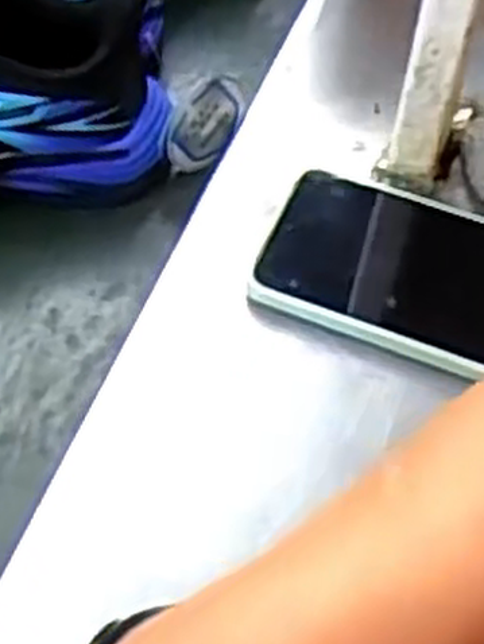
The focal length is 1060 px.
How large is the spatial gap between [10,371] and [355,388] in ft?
0.484

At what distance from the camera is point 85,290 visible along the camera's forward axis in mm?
483

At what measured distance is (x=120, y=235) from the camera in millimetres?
529

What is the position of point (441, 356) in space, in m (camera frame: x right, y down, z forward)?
(0.079, 0.014, 0.431)

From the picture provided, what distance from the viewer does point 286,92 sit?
0.544 metres

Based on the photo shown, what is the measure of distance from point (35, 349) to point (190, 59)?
0.699ft

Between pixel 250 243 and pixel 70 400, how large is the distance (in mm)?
110

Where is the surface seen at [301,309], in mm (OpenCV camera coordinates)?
(24, -5, 443)

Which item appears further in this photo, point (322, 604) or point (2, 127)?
point (2, 127)

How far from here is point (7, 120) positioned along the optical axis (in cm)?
47.2

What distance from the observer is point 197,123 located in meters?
0.501

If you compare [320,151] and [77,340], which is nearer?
[77,340]

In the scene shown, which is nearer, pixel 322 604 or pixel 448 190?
pixel 322 604

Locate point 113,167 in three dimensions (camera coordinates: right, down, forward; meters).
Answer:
(-0.061, -0.073, 0.498)

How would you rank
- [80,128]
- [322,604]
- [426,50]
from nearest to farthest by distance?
[322,604], [426,50], [80,128]

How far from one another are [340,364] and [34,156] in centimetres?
17.2

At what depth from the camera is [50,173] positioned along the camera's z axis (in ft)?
1.618

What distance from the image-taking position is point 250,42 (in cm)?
59.5

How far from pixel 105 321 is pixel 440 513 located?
0.833ft

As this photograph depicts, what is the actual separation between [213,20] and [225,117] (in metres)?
0.113

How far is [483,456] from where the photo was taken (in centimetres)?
24.9

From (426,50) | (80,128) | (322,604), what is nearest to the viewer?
(322,604)

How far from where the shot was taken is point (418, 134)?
1.540 feet
